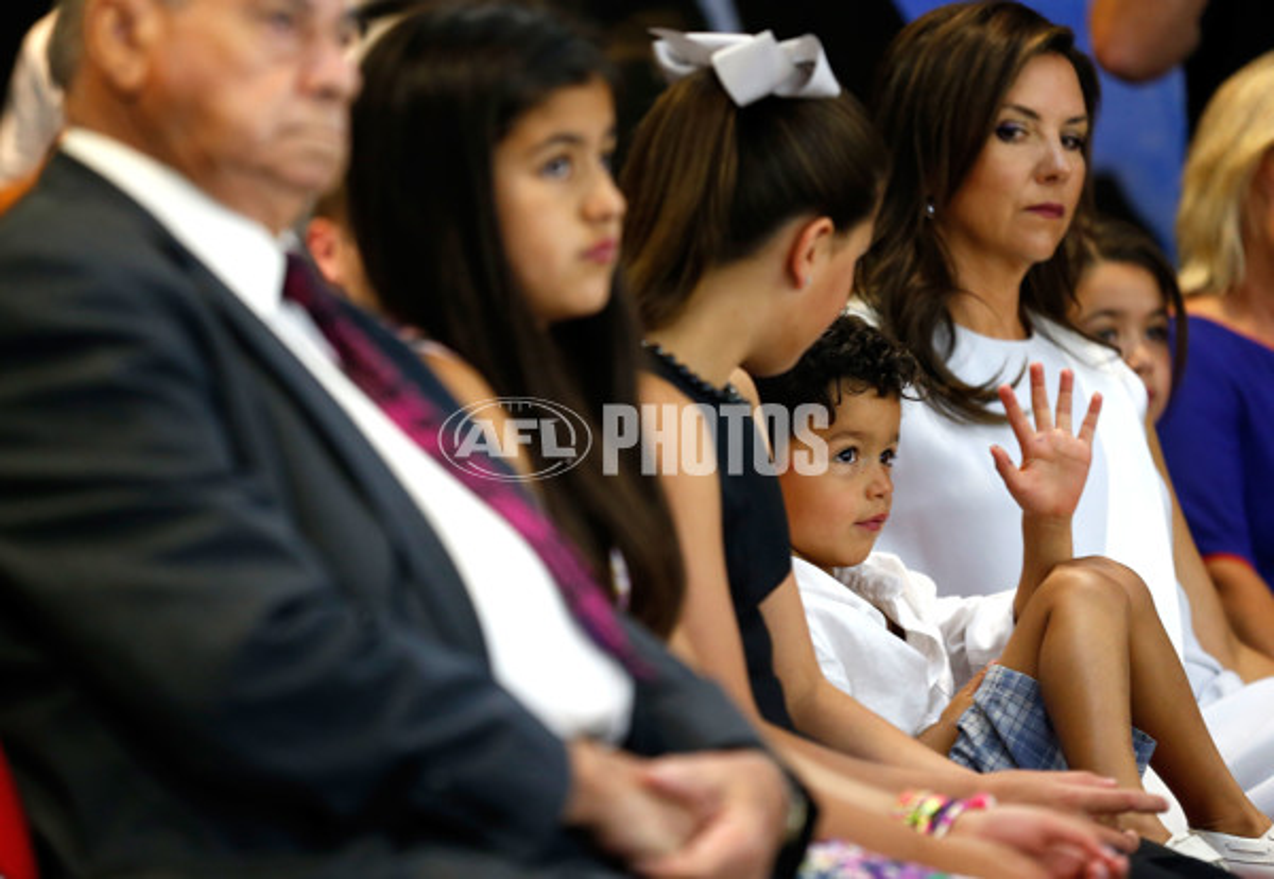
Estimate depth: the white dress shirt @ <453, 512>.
1.99 meters
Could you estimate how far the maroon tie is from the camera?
2.06 meters
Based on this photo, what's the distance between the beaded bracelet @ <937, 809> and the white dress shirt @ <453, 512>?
0.65 meters
